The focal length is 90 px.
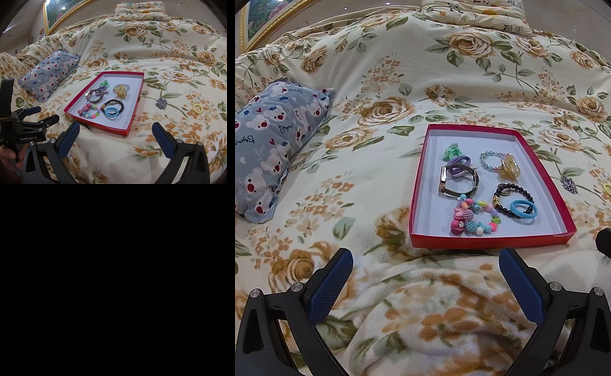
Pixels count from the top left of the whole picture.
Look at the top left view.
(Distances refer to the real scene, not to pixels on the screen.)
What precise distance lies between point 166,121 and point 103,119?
0.539ft

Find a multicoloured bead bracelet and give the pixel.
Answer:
(88, 111)

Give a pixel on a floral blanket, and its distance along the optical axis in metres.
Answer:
[163, 56], 0.491 metres

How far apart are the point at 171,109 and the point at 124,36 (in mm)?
575

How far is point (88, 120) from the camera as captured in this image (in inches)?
7.98

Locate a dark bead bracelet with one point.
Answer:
(113, 106)

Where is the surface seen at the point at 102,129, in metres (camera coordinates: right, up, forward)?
(-0.032, -0.082, 0.207)

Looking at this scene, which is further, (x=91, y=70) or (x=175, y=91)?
(x=91, y=70)

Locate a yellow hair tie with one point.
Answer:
[197,108]

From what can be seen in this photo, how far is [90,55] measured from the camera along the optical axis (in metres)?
0.651

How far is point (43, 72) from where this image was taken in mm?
455

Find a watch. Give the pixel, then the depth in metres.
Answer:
(94, 95), 0.332 metres

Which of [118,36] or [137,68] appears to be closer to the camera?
[137,68]

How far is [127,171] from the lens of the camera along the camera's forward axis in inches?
3.95

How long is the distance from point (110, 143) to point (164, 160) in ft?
0.343

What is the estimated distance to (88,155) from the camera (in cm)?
13.3

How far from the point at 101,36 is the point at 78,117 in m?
0.641

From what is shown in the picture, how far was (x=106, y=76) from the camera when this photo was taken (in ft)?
1.466

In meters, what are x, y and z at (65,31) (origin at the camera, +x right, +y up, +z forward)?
(-0.665, 0.879, 0.780)

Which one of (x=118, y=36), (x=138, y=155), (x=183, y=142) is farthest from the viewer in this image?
(x=118, y=36)

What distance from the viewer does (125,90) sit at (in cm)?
31.7

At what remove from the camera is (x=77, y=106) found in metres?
0.296

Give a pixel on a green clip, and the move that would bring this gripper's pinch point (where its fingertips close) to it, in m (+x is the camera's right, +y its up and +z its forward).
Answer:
[104, 83], offset (-0.047, 0.095, 0.245)
